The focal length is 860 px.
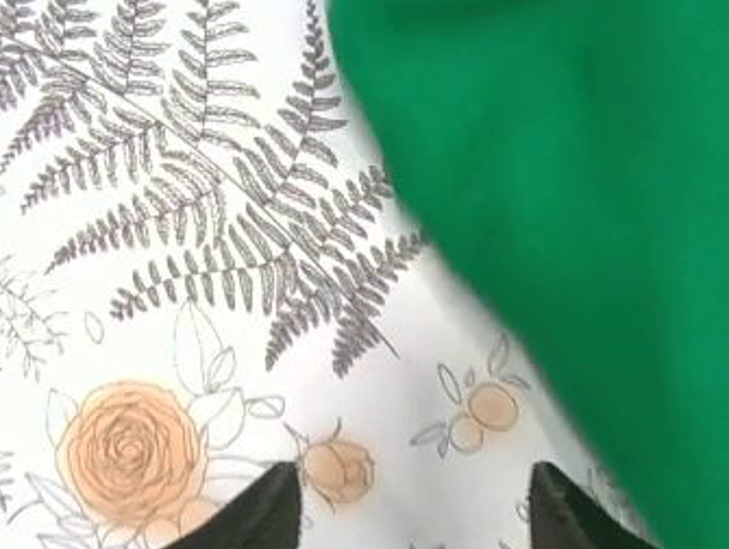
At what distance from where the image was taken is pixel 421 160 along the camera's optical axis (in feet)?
0.708

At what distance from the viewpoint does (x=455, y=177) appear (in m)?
0.212

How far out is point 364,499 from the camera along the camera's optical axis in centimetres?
22.0

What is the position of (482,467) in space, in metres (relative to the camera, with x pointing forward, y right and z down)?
(0.216, 0.030, 0.050)

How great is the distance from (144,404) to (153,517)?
0.031 m

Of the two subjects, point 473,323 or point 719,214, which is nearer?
point 719,214

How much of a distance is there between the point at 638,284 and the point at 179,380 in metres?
0.121

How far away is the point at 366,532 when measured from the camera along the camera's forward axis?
21.9 centimetres

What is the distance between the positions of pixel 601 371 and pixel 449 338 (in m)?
0.041

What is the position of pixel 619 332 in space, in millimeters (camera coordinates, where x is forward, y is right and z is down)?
(197, 60, 14)

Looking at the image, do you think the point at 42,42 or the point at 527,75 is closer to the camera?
the point at 527,75

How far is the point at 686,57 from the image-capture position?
20.2 cm

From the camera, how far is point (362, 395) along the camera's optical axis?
0.223m

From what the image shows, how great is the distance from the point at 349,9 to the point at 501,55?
0.135 ft

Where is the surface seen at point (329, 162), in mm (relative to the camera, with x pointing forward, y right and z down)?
(229, -9, -29)

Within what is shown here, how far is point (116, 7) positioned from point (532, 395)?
152 mm

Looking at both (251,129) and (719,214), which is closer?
(719,214)

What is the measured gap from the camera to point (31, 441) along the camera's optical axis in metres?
0.237

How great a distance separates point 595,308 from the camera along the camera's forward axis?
0.198 meters

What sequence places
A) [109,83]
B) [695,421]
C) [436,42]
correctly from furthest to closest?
1. [109,83]
2. [436,42]
3. [695,421]

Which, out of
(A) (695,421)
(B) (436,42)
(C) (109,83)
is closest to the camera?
(A) (695,421)

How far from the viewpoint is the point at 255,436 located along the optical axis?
226 millimetres

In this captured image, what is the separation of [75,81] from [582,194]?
0.139 metres
